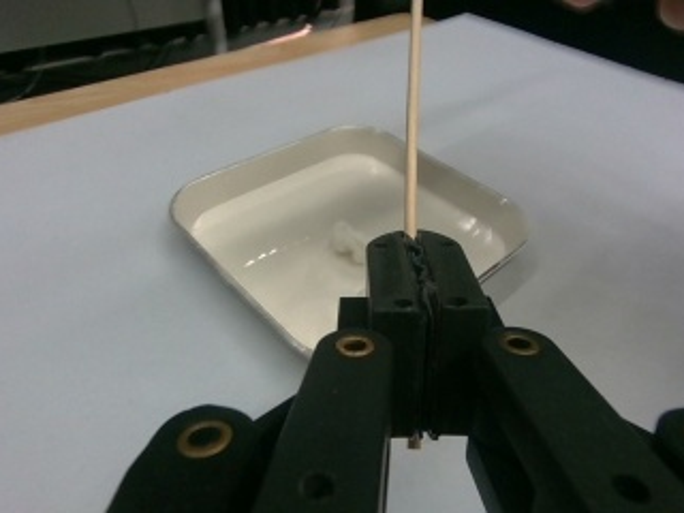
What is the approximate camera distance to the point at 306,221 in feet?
0.873

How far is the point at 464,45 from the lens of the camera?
0.494 meters

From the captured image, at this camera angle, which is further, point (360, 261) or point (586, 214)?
point (586, 214)

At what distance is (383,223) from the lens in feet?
0.874

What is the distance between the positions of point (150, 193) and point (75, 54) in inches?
76.06

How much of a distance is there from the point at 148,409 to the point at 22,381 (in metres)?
0.054

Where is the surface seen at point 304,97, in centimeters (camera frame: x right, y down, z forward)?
(-3.1, -13.2, 38.7)

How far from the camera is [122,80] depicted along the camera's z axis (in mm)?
445

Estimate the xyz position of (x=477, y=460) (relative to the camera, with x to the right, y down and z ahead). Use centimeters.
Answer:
(2.3, 3.4, 7.6)

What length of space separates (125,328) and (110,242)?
62mm

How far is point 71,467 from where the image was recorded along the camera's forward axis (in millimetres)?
166

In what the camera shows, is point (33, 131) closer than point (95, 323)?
No

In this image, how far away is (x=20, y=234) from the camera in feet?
0.832

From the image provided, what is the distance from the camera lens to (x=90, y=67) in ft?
5.964

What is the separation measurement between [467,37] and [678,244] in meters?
0.350

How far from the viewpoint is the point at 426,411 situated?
3.25 inches

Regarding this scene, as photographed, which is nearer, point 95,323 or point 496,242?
point 95,323

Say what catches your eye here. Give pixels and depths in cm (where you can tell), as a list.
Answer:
- shallow white tray (234, 182): 27.5 cm
- thin wooden skewer (411, 105)
